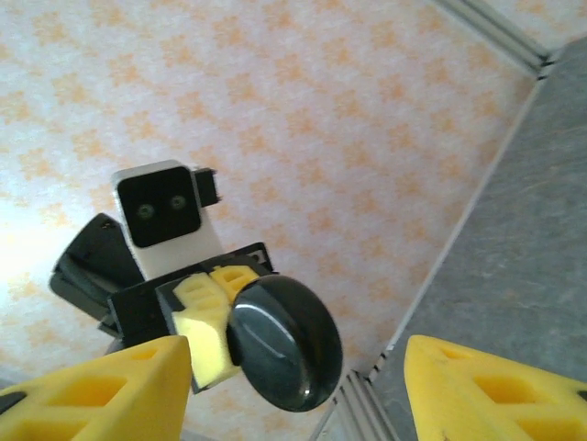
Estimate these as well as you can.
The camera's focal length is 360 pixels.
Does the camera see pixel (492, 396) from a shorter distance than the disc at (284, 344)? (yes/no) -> Yes.
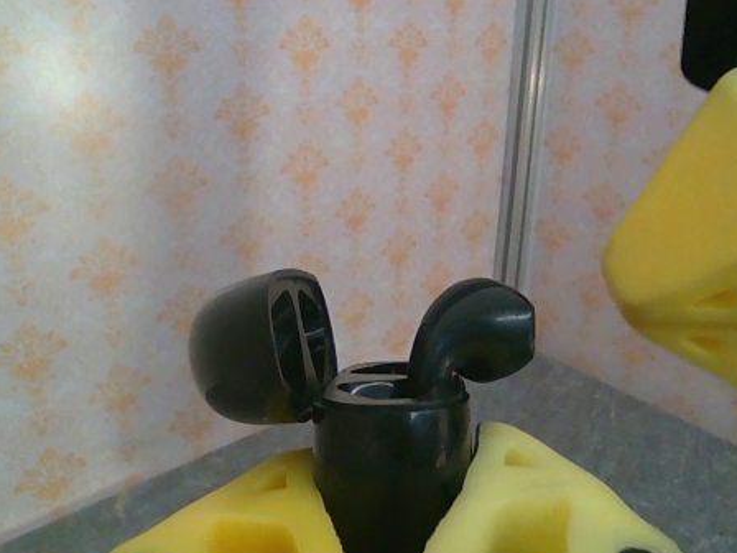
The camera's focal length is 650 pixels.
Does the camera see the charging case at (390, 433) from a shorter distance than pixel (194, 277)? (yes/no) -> Yes.
